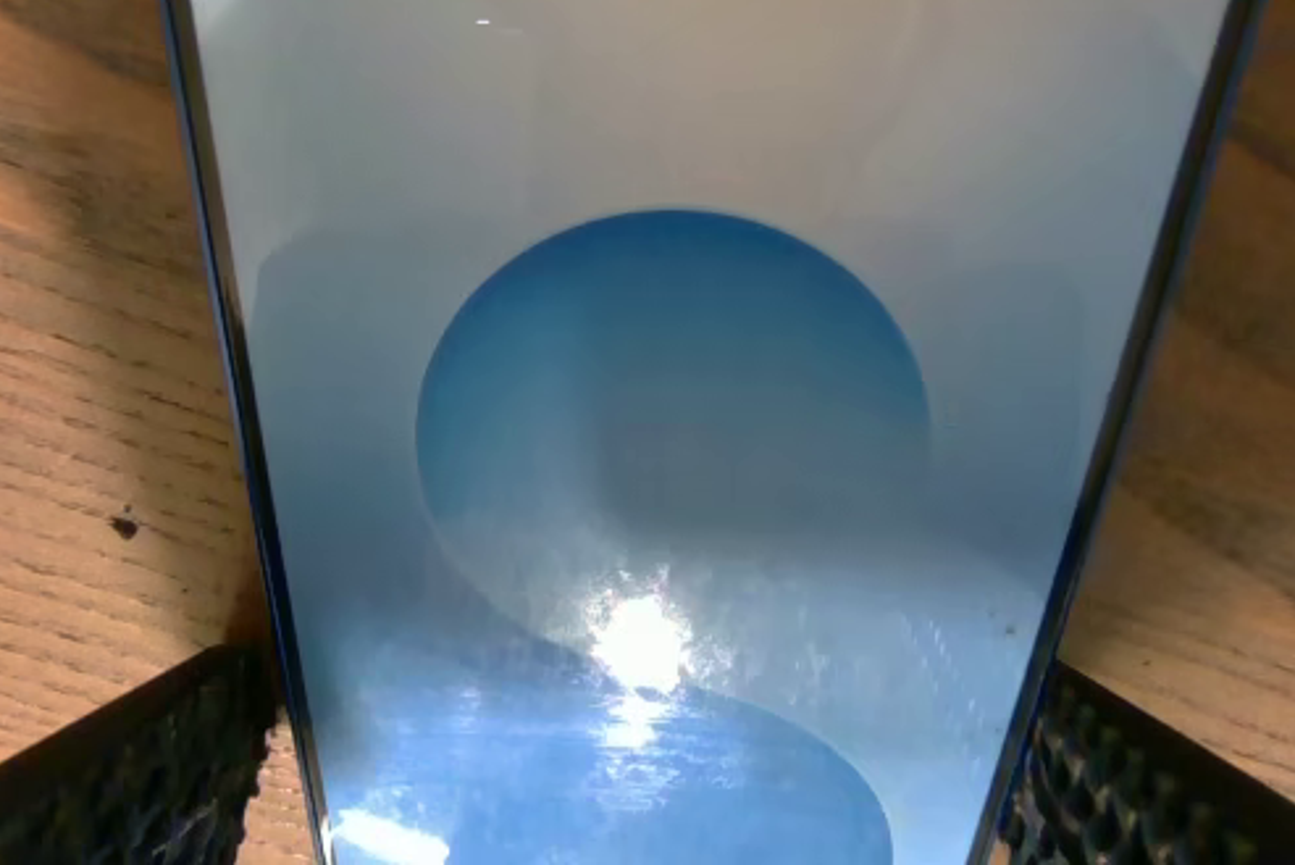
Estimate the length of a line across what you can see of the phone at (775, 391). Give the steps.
Real size ~ 8.3 cm
Edges: (232, 391), (1133, 391)
Apparent size = 1133 - 232 = 901 px
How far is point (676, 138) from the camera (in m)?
0.066
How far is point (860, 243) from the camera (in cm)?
6.9
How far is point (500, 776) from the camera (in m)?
0.091
